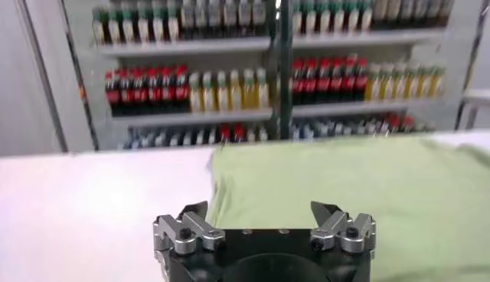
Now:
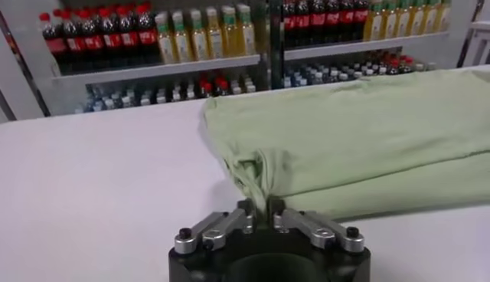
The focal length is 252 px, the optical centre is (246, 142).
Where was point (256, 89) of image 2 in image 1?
[268, 137]
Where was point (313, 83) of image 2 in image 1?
[318, 134]
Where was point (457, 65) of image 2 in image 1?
[455, 126]
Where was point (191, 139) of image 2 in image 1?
[201, 170]
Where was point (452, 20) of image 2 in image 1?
[446, 88]
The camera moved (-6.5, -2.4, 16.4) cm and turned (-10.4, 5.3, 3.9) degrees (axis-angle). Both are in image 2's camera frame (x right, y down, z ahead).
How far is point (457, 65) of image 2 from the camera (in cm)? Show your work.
In image 1: (455, 126)
Lens distortion: small
Corrected for the turn = (455, 126) rotated by (10.4, -5.3, -3.9) degrees = (421, 69)
Parallax in x = 421 - 457 = -36 px
Pixels from centre = 421 - 246 = 175 px
Depth = (focal length * move right - pixels from centre * move ahead) / parallax = (252 * (-6.5) - 175 * 16.4) / (-36) = (-1638 - 2870) / (-36) = -4508 / (-36) = 125.2 cm
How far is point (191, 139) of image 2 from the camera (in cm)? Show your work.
In image 1: (201, 170)
Lens distortion: small
Corrected for the turn = (201, 170) rotated by (10.4, -5.3, -3.9) degrees = (177, 128)
Parallax in x = 177 - 191 = -14 px
Pixels from centre = 177 - 246 = -69 px
Depth = (focal length * move right - pixels from centre * move ahead) / parallax = (252 * (-6.5) - (-69) * 16.4) / (-14) = (-1638 - (-1131.6)) / (-14) = -506.4 / (-14) = 36.2 cm
